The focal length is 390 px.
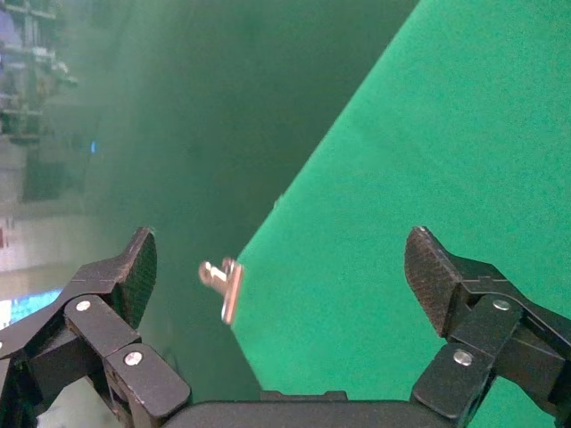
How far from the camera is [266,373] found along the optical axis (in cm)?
42.5

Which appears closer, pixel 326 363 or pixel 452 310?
pixel 452 310

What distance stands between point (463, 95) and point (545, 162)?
62mm

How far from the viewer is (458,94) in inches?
9.92

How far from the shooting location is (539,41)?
0.720 feet

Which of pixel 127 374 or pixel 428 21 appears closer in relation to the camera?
pixel 127 374

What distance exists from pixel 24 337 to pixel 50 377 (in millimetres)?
13

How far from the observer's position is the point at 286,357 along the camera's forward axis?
0.397 meters

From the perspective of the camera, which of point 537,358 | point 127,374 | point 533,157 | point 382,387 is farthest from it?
point 382,387

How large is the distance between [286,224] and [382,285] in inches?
4.45

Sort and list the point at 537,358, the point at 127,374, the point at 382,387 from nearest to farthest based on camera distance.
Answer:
the point at 127,374 → the point at 537,358 → the point at 382,387

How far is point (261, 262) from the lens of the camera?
0.409 meters

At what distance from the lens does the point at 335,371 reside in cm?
35.2

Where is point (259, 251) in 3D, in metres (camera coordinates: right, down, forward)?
(-0.029, 0.040, 0.412)

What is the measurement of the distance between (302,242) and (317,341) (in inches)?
3.68

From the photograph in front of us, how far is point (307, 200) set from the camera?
1.166 ft

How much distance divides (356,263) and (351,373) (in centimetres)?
9.9

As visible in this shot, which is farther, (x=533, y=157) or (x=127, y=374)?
(x=533, y=157)

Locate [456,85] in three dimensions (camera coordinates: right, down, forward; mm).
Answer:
(107, -81, 252)

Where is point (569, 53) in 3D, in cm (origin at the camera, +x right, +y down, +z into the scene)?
(14.6, -8.3, 21.1)

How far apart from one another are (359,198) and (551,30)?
153mm

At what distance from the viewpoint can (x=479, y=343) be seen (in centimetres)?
9.2

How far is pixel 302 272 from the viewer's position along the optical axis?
368 millimetres
